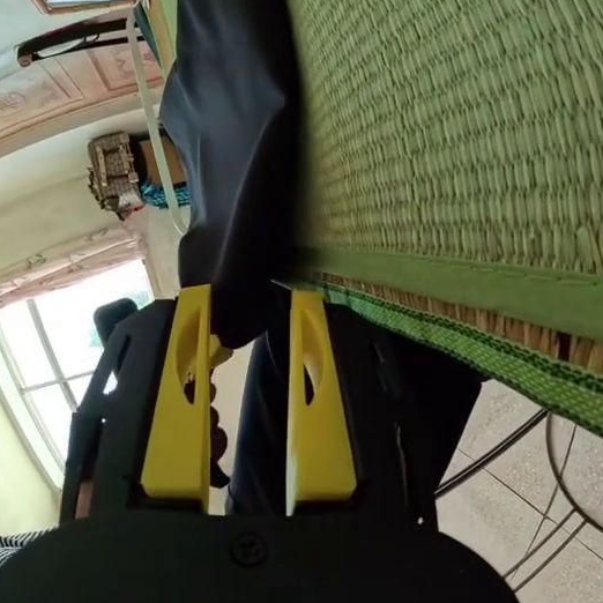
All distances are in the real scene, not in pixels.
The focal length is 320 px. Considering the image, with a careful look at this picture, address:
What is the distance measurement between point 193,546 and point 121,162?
273.1cm

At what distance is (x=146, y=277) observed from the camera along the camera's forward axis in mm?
3244

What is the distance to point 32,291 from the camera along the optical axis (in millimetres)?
2738

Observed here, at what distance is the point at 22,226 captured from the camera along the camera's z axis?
8.400 feet

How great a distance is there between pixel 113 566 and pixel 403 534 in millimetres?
50

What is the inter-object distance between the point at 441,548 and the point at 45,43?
171.9cm

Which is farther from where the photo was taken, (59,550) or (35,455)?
(35,455)

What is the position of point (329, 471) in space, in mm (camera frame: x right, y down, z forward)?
(7, 36, 64)

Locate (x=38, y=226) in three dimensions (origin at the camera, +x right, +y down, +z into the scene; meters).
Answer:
(-2.730, -0.802, 2.630)

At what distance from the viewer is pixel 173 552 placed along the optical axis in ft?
0.134

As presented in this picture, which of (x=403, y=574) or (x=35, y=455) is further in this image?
(x=35, y=455)

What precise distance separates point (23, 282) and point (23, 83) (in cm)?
248.5

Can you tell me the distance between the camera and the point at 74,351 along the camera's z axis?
3.178m

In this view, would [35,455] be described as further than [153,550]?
Yes

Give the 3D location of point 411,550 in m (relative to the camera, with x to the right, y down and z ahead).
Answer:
(0.021, 0.043, 0.046)

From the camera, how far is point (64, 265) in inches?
110.38

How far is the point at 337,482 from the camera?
0.063 m

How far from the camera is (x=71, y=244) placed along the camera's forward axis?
9.158 feet

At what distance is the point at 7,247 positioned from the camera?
254.4 cm

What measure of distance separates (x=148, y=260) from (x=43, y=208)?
1306mm

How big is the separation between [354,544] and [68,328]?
4064 mm
